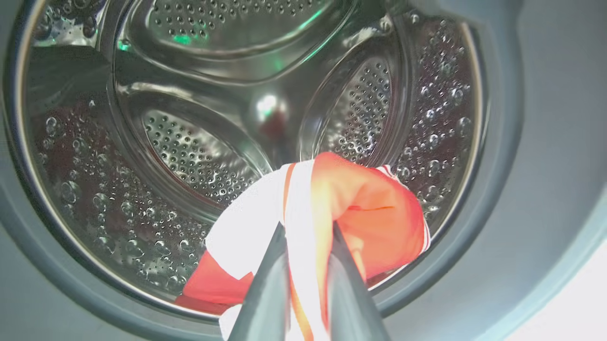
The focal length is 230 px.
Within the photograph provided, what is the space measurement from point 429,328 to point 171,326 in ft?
0.620

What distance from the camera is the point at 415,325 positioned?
162mm

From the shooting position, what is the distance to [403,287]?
0.186m

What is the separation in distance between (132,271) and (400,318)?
216 mm

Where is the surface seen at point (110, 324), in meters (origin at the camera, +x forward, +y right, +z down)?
(0.145, -0.126, 0.102)

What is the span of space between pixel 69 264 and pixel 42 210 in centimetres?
3.8

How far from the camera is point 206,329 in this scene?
18.9 centimetres

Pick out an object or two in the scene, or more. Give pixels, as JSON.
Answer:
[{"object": "steel drum", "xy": [190, 151]}]

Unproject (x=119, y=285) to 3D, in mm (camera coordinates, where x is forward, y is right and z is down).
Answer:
(167, -136, 87)

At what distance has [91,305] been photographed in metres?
0.141

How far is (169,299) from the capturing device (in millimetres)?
191

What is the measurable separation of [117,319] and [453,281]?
0.230m

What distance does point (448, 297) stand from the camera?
0.513 ft

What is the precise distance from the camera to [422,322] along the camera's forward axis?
0.526 feet

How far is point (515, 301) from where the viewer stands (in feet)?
0.405
